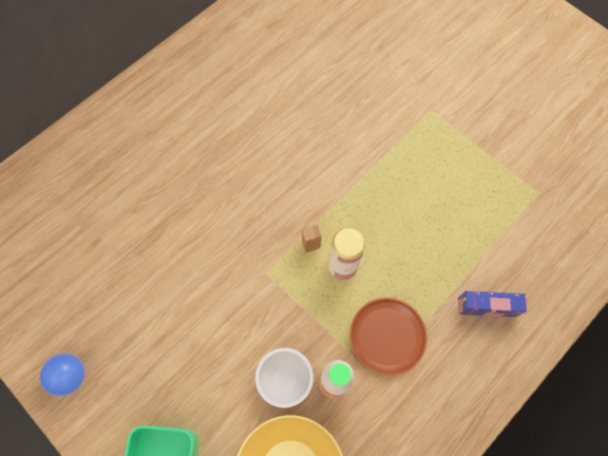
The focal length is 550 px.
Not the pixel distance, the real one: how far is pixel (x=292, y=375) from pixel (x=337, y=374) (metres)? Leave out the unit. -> 0.167
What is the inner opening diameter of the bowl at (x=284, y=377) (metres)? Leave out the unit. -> 0.082
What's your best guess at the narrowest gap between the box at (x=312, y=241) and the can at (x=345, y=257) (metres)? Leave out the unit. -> 0.026
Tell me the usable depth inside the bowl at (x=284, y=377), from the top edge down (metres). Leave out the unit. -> 0.043
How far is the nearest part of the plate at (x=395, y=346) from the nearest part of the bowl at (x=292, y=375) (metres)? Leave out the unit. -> 0.080
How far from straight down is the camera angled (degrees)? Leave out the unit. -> 20
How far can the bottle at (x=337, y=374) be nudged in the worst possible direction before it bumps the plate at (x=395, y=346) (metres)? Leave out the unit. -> 0.030
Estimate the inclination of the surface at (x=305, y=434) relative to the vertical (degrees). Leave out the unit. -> 38
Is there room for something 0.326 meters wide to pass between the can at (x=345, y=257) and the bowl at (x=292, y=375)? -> no
